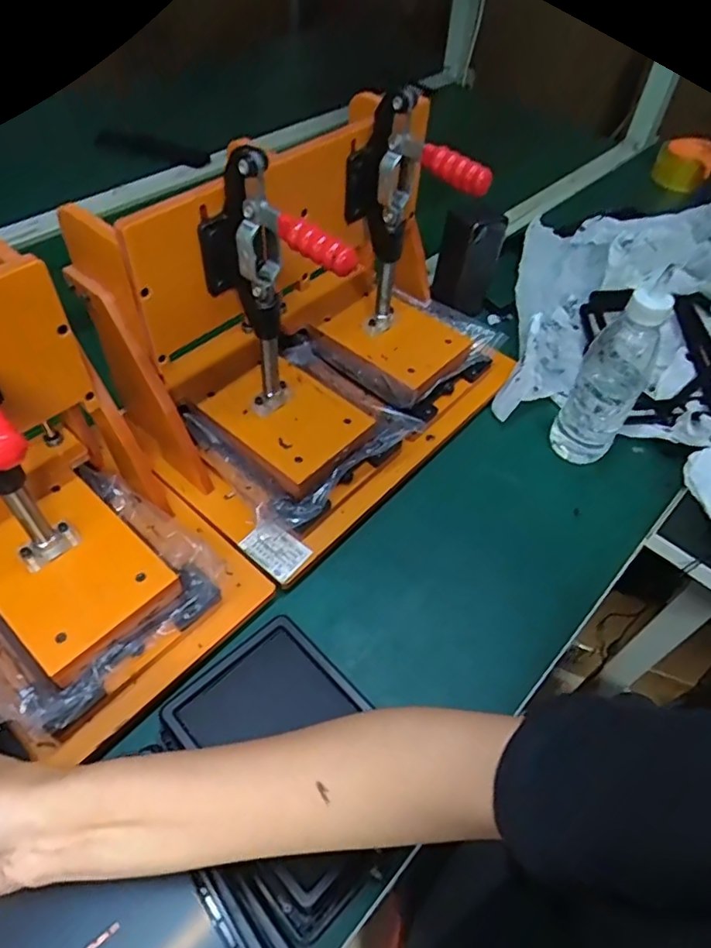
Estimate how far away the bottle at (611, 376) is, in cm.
53.8
